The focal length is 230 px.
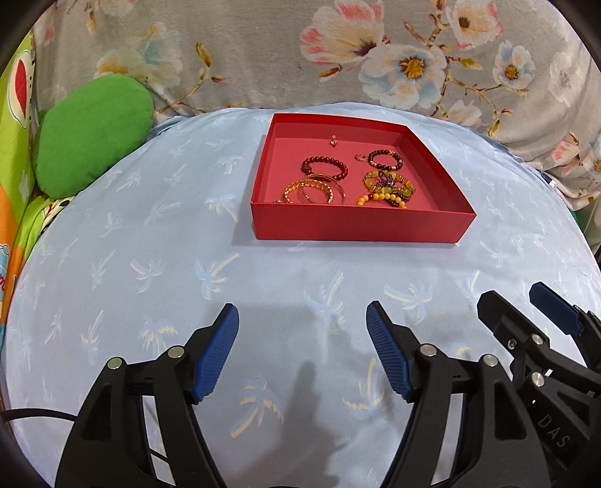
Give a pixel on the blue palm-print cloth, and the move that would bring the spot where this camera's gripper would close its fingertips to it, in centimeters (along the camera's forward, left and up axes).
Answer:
(158, 270), offset (7.1, 14.4, 0.7)

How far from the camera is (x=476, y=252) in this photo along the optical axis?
233mm

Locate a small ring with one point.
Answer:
(361,158)

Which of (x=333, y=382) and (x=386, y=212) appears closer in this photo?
(x=333, y=382)

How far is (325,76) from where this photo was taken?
425 mm

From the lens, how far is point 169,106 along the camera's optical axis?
0.459 meters

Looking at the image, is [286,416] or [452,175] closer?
[286,416]

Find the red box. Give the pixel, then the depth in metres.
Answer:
(361, 222), 0.210 metres

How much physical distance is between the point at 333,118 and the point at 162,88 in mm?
446

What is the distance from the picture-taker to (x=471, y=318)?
177 mm

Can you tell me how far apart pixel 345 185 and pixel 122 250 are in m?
0.295

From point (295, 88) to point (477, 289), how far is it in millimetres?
533

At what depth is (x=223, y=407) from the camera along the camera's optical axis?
0.434 ft

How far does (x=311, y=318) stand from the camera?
0.183 meters

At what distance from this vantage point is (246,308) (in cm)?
18.5

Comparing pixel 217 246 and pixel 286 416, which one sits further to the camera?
pixel 217 246

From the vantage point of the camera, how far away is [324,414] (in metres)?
0.134

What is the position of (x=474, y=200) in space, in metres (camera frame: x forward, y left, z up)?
(0.303, -0.291, 0.072)

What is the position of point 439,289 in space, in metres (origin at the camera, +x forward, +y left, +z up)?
(0.198, -0.138, -0.046)

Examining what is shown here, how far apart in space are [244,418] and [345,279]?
146 millimetres
